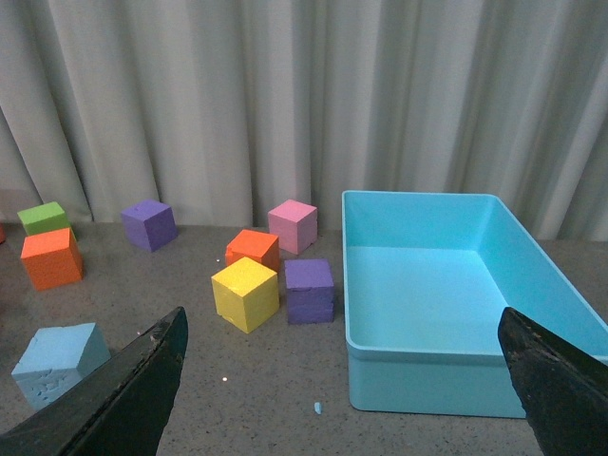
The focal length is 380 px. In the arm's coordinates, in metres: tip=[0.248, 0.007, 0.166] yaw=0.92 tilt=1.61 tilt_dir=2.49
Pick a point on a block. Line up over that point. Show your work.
Block: at (245, 287)
Going straight down, the gripper lands: below the picture
Gap right in the picture ≈ -0.085 m
Gap up in the picture ≈ 0.288 m
Picture right, in the arm's axes = (cos(yaw), sin(yaw)) = (cos(0.92), sin(0.92)) = (0.606, 0.796)
Picture up, in the arm's axes = (-sin(yaw), cos(yaw)) = (-0.796, 0.606)
Move = gap right × picture right + gap up × picture up = -0.085 × (0.606, 0.796) + 0.288 × (-0.796, 0.606) = (-0.281, 0.107) m
Goal = tip + move = (0.248, 0.007) + (-0.281, 0.107) = (-0.033, 0.114) m
Distance to move = √((-0.281)² + 0.107²) = 0.301 m
Already lined up (within 0.02 m)? 0.301 ≥ 0.02, so no
